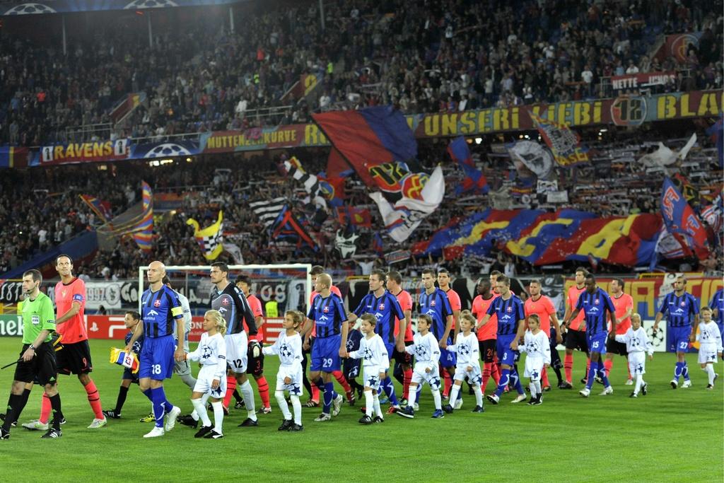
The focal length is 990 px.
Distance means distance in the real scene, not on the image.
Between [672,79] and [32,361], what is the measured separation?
27.8 metres

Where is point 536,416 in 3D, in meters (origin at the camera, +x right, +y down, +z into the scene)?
(2.60, 2.62, 14.82)

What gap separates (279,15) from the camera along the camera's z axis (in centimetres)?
4766

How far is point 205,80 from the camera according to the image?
1831 inches

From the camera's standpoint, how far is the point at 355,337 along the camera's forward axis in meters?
16.0

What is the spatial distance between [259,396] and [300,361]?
4.50 metres

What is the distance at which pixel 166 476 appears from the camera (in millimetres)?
9844

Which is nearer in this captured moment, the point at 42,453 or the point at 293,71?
the point at 42,453

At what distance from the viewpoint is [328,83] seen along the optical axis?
42969 millimetres

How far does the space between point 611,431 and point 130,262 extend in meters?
32.4

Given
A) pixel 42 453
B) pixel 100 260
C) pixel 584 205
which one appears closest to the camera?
pixel 42 453

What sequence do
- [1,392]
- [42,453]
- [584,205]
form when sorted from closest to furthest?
[42,453], [1,392], [584,205]

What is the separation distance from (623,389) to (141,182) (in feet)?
108

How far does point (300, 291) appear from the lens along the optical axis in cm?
3127

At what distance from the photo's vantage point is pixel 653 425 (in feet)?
45.6

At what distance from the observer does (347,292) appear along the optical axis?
32250mm

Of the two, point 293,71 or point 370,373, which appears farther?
point 293,71

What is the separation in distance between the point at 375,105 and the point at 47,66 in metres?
19.8

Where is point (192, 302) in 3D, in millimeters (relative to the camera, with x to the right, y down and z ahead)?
(-5487, 1970, 32188)

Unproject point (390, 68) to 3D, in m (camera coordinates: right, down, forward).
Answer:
(1.19, -7.21, 41.34)

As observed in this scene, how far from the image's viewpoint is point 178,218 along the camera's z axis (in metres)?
43.7

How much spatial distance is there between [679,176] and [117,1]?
93.1ft
